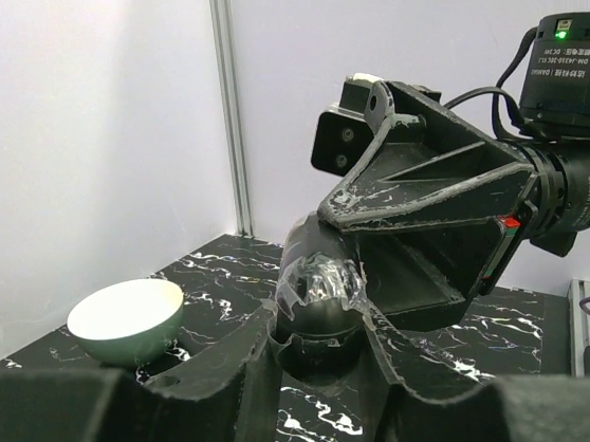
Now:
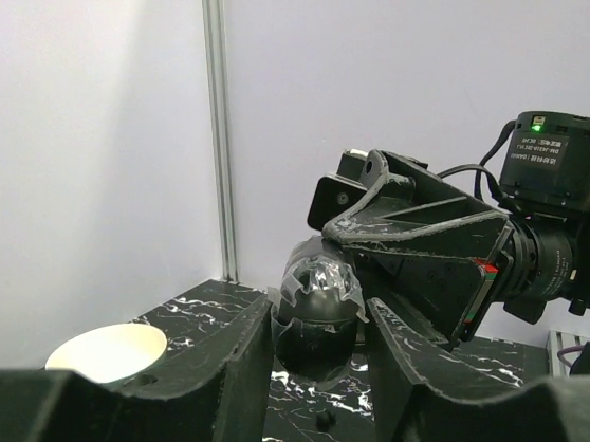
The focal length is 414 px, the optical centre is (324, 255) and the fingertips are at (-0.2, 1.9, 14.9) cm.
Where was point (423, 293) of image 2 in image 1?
[438, 246]
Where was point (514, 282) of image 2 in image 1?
[539, 221]
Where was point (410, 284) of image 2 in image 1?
[424, 236]
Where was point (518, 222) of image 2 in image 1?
[544, 151]
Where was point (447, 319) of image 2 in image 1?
[464, 276]
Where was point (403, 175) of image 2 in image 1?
[411, 113]
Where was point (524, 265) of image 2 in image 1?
[551, 203]
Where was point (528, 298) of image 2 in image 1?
[556, 232]
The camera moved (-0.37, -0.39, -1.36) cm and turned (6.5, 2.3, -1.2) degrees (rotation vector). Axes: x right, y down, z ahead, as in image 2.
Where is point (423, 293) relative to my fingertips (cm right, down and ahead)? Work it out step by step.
Match in image 1: (438, 246)
Lens distortion: small
With the camera's turn undone = (438, 246) rotated by (-6.5, -2.3, 1.2) degrees = (420, 295)
Disparity in x = 420 - 423 = -3 px, too small to triangulate
Depth: about 21.3 cm
Right of the camera = (x - centre x) * depth / focal length = (423 - 324) * 21.3 / 414 = 5.1 cm
Down from the camera = (y - centre y) * depth / focal length = (293 - 255) * 21.3 / 414 = 2.0 cm
From the fingertips = (right, down, depth) - fingertips = (5.1, 2.0, 21.3) - (-0.2, 1.9, 14.9) = (5.3, 0.1, 6.4) cm
Between the fingers? no
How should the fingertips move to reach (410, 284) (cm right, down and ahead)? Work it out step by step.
Match in image 1: (424, 236)
Lens distortion: small
With the camera's turn undone = (424, 236) rotated by (-6.5, -2.3, 1.2) degrees = (407, 285)
Disparity in x = 407 - 410 = -3 px, too small to triangulate
Depth: about 22.2 cm
Right of the camera = (x - centre x) * depth / focal length = (410 - 324) * 22.2 / 414 = 4.6 cm
Down from the camera = (y - centre y) * depth / focal length = (284 - 255) * 22.2 / 414 = 1.6 cm
From the fingertips = (right, down, depth) - fingertips = (4.6, 1.6, 22.2) - (-0.2, 1.9, 14.9) = (4.8, -0.3, 7.3) cm
Between the fingers? no
